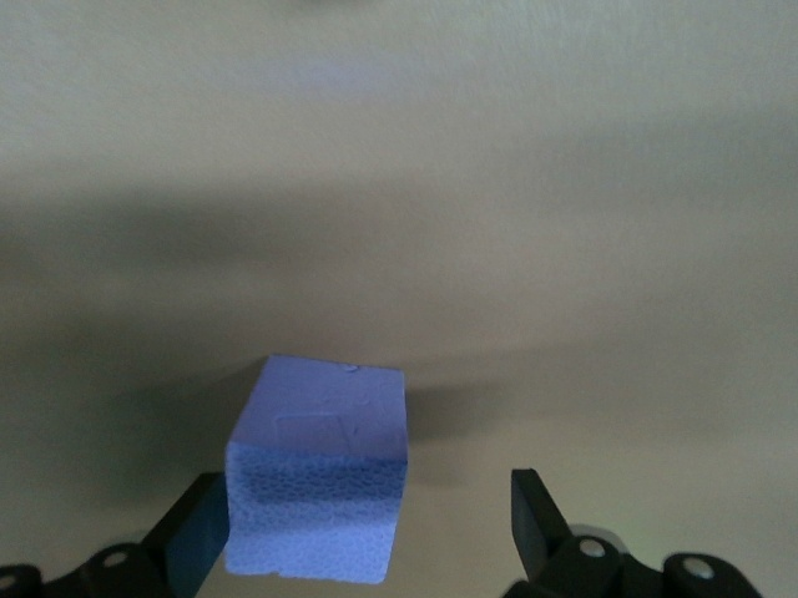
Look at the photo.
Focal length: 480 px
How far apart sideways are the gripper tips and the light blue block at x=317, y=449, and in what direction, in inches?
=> 0.6 in left.
